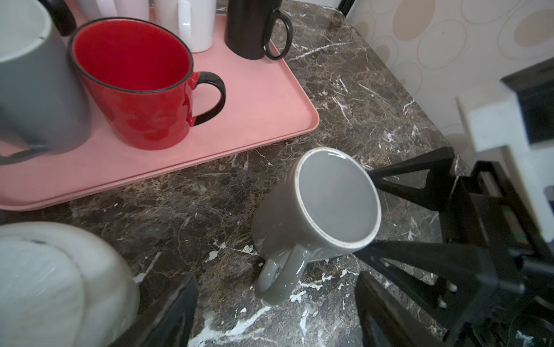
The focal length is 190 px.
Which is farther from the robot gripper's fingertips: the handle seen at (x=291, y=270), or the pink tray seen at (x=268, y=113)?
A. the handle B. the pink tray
B
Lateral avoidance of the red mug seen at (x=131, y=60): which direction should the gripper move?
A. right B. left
A
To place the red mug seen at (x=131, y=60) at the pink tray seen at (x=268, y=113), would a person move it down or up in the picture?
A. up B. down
B
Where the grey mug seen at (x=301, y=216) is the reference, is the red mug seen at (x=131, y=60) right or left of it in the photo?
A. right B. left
B
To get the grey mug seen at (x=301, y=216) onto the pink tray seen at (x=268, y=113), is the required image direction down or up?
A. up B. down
A
